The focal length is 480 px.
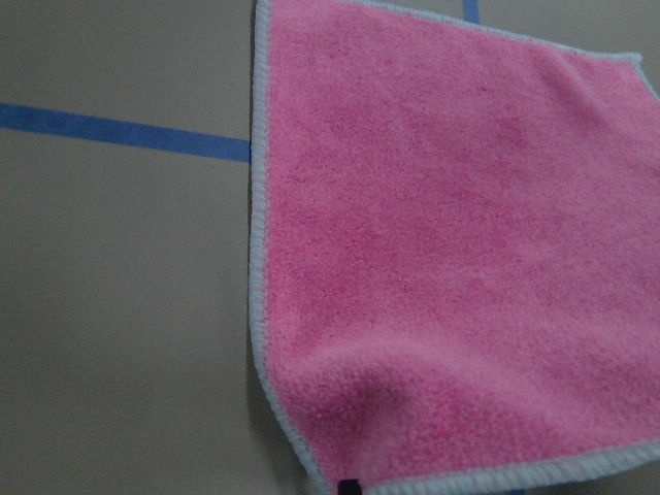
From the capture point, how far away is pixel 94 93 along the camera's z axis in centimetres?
19.0

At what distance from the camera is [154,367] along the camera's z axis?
0.571ft

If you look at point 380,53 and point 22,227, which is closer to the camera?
point 22,227

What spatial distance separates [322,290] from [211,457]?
7.4cm

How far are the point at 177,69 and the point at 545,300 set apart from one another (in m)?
0.196

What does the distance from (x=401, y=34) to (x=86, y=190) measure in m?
0.171

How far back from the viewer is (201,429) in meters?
0.174

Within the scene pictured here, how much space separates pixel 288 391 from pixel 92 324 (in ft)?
0.245

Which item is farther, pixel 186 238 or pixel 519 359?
pixel 519 359

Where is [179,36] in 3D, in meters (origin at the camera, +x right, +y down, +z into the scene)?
(-0.065, -0.092, 0.207)

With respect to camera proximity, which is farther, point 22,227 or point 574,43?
point 574,43

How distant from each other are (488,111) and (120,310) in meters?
0.202

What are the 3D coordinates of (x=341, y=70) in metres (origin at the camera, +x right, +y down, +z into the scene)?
(0.006, -0.086, 0.230)

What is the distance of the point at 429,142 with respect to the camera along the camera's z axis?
0.235m

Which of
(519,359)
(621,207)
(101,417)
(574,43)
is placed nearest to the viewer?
(101,417)

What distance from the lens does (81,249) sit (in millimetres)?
175

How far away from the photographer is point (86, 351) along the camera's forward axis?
0.552ft

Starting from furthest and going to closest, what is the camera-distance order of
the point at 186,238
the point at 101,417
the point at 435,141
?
the point at 435,141 > the point at 186,238 > the point at 101,417

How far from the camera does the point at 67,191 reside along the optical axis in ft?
0.585

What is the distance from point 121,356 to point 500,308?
160 mm

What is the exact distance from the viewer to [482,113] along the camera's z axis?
0.824ft

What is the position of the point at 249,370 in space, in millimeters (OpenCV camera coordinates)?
(-31, 47, 184)

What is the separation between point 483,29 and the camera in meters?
0.268
